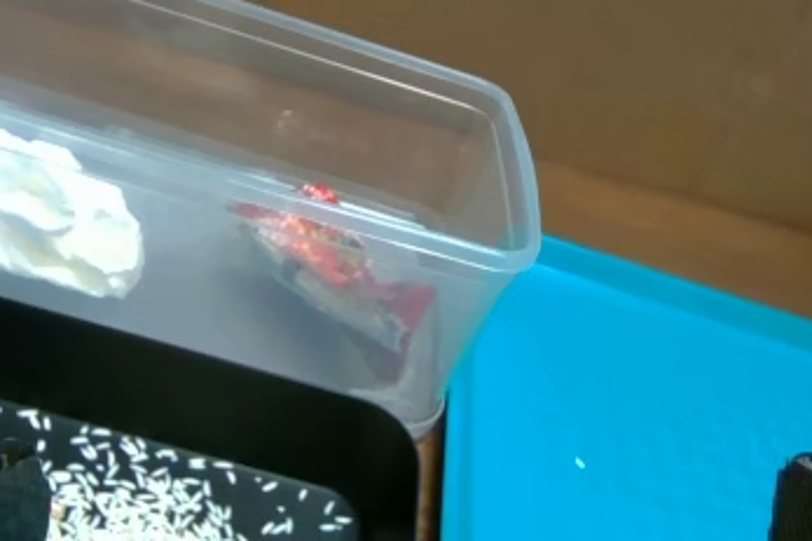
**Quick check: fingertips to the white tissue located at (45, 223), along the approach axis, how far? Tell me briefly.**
Around 6.8 inches forward.

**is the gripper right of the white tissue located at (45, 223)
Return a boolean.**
True

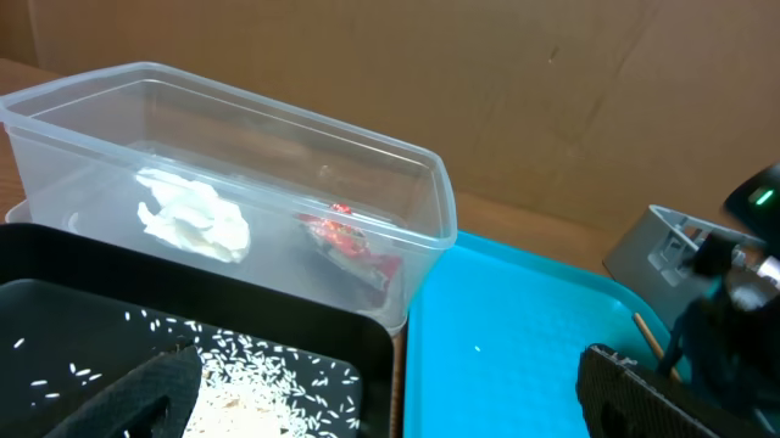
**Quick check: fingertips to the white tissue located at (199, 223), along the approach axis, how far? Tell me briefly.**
Around 6.9 inches forward.

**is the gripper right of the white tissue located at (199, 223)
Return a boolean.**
True

